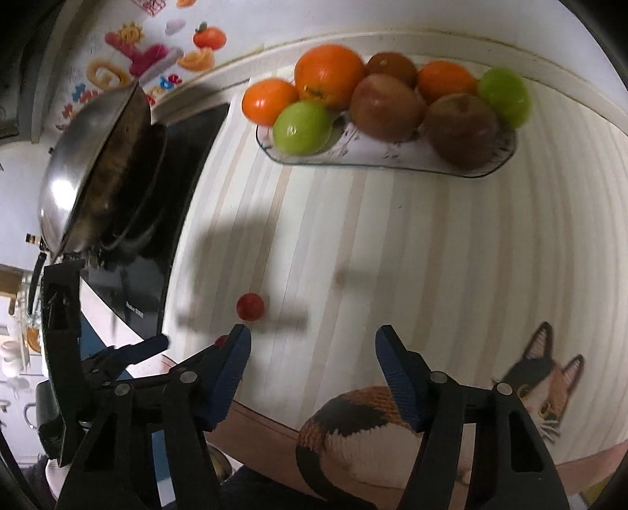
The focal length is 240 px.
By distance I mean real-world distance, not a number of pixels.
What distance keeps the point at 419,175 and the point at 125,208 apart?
365mm

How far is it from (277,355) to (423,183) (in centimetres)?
21.1

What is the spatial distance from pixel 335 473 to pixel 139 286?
37.9cm

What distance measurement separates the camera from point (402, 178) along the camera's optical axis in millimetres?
203

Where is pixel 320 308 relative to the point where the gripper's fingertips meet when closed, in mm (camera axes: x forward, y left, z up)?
(83, -6, 0)

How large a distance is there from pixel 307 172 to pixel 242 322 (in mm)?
170

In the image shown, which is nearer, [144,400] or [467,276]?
[144,400]

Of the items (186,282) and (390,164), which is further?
(186,282)

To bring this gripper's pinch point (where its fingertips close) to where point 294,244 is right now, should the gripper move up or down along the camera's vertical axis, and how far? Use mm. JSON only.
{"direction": "up", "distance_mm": 58}

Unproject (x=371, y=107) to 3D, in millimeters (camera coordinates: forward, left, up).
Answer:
(159, -47, 127)

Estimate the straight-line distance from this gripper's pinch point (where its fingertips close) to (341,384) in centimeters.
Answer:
9.5

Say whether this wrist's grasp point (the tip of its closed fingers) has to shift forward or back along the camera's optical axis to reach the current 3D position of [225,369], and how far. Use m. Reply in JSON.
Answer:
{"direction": "back", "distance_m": 0.051}

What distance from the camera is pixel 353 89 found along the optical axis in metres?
0.187

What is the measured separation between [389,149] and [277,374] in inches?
9.47

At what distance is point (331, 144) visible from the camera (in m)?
0.227

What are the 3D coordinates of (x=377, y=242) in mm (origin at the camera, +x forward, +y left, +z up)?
(203, -56, 21)

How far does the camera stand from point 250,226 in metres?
0.256

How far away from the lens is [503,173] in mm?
165

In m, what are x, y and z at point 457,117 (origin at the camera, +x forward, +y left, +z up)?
(0.129, -0.107, 0.110)

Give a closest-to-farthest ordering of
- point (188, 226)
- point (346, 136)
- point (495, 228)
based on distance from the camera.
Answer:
point (495, 228) → point (346, 136) → point (188, 226)

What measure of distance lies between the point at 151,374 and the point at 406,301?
1.221ft

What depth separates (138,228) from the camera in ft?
1.086

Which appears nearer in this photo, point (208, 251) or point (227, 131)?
point (208, 251)

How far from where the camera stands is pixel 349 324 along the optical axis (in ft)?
0.658

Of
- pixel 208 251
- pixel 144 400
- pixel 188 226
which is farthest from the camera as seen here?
pixel 188 226

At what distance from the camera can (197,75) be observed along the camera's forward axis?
1.050 feet

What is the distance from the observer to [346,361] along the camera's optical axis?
195mm
